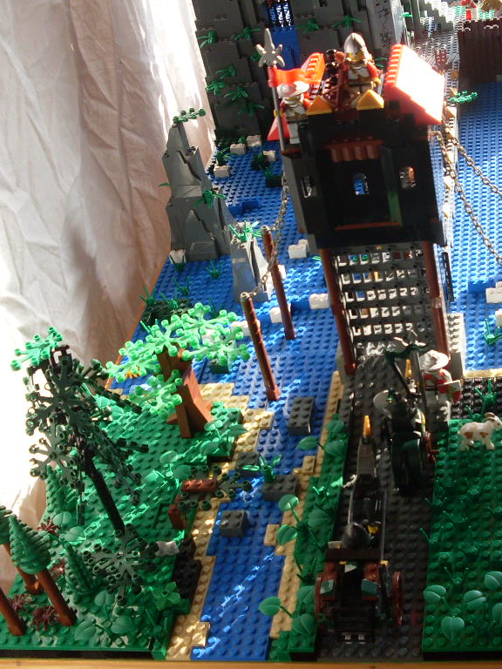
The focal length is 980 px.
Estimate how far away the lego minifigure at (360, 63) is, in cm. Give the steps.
Endpoints: (356, 32), (364, 99)
Real size ≈ 4.4 cm
Apparent size = sqrt((364 - 356)^2 + (99 - 32)^2) = 67 px
Depth = focal length * real size / apparent size = 980 * 4.4 / 67 = 64.4 cm
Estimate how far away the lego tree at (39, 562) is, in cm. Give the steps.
Endpoints: (23, 522), (62, 624)
Real size ≈ 6.8 cm
Apparent size = sqrt((62 - 23)^2 + (624 - 522)^2) = 109 px
Depth = focal length * real size / apparent size = 980 * 6.8 / 109 = 61.1 cm
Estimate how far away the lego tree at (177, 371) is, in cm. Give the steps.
Endpoints: (224, 310), (148, 412)
Real size ≈ 9.6 cm
Apparent size = sqrt((224 - 148)^2 + (412 - 310)^2) = 127 px
Depth = focal length * real size / apparent size = 980 * 9.6 / 127 = 74.1 cm
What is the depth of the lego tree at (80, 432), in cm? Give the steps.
Endpoints: (50, 328), (121, 535)
Real size ≈ 14.1 cm
Apparent size = sqrt((121 - 50)^2 + (535 - 328)^2) = 219 px
Depth = focal length * real size / apparent size = 980 * 14.1 / 219 = 63.1 cm
